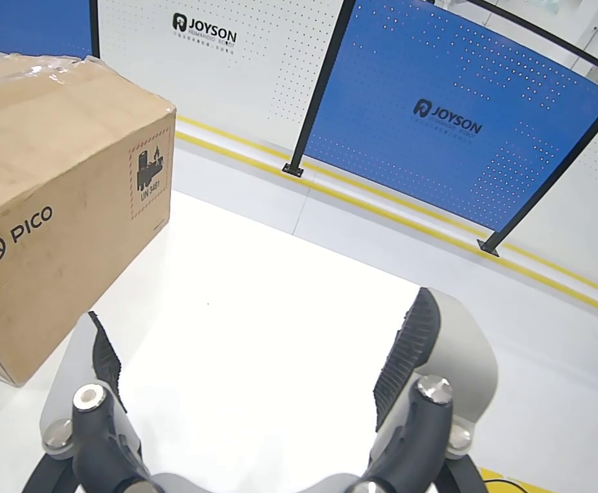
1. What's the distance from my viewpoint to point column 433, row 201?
2.2 m
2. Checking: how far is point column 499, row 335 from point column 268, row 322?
1.6 m
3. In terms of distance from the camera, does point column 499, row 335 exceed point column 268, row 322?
yes
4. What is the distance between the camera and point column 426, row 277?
1.7 m
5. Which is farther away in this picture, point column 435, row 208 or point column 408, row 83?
point column 435, row 208
